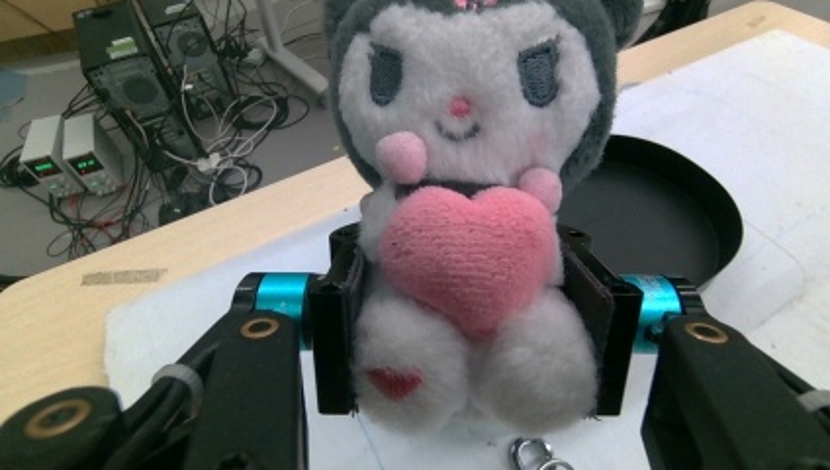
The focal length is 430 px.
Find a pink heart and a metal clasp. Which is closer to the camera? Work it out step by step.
Pink heart: pixel (468, 249), depth: about 6.8 cm
Metal clasp: pixel (537, 447), depth: about 24.2 cm
Compare the depths: 6.8 < 24.2
Answer: pink heart
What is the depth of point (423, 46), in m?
0.078
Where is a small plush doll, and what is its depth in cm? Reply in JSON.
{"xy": [474, 83], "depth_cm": 7.9}
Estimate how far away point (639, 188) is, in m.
0.364
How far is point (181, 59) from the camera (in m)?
1.337
